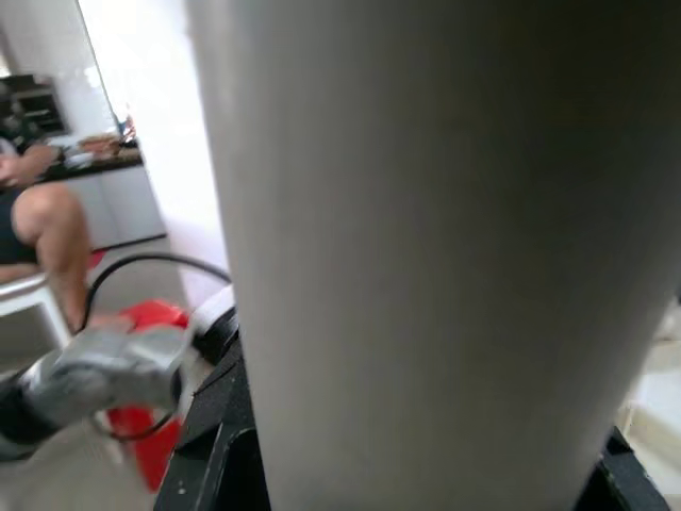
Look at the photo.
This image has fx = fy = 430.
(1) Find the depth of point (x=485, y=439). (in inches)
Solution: ~2.1 inches
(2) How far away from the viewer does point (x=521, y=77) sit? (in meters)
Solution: ~0.036 meters
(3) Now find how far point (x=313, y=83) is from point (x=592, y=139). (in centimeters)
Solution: ~2.6 centimeters
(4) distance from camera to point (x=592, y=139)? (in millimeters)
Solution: ~38 millimeters
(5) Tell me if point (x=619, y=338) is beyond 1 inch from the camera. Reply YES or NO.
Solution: YES
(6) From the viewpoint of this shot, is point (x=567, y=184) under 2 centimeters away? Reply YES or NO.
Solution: NO
